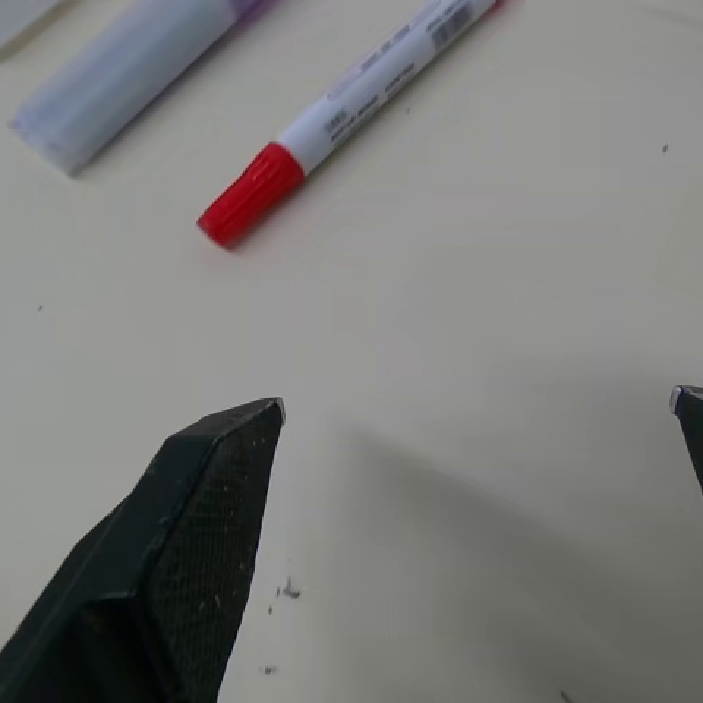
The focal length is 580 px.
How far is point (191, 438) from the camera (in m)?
0.075
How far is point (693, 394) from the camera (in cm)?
9.8
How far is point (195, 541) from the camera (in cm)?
6.6
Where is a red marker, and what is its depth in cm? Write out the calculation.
Position in the image: (347, 112)
Edge pixels: (327, 92), (359, 126)
Size in pixels = sqrt((359 - 327)**2 + (126 - 92)**2) = 47 px
Real size ~ 1.3 cm
Distance = focal length * real size / size in pixels = 580 * 1.3 / 47 = 16.0 cm
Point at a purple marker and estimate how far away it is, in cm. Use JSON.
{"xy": [131, 68], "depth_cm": 18.0}
